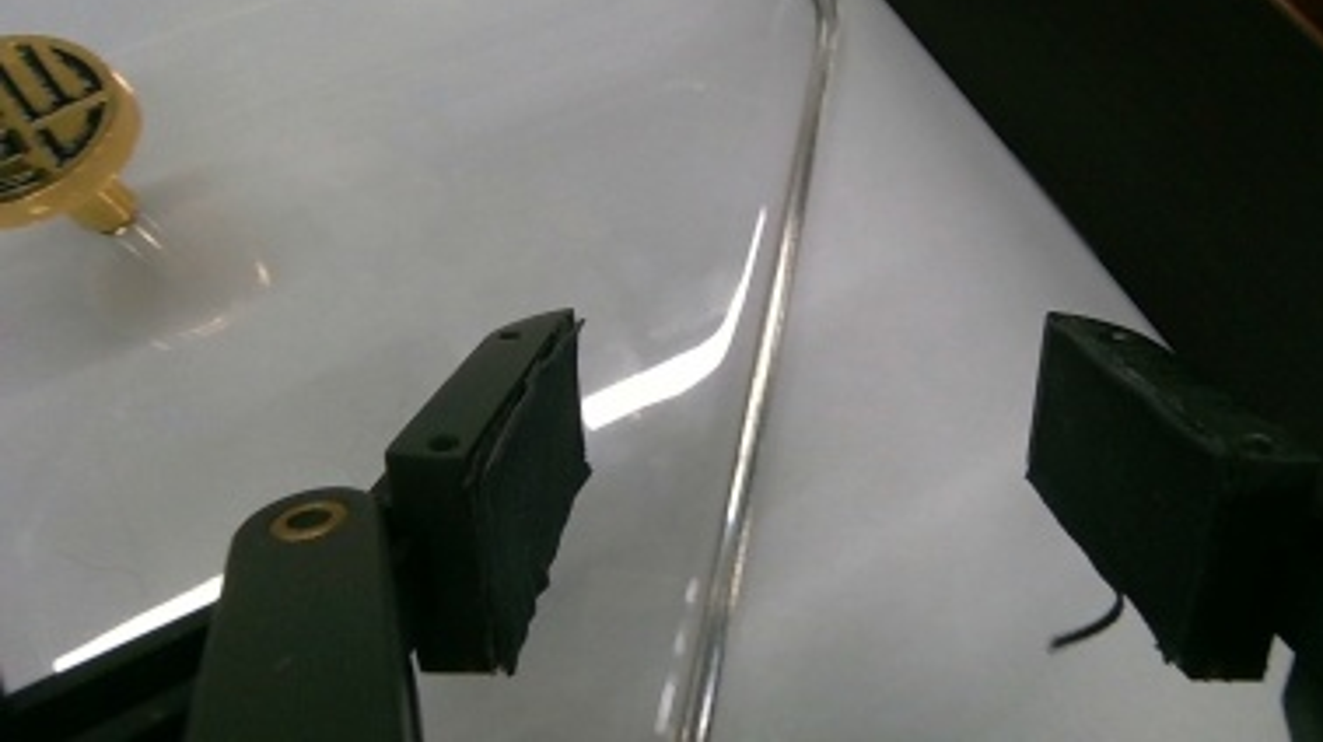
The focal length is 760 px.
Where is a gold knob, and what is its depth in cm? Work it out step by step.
Pixel: (54, 120)
Endpoints: (69, 43), (69, 215)
Size in the image = 215 - 43 = 172 px
Real size ≈ 2.8 cm
Depth = focal length · real size / size in the image = 760 · 2.8 / 172 = 12.4 cm
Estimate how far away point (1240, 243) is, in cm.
13.2
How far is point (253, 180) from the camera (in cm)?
15.3
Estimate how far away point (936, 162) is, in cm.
17.3
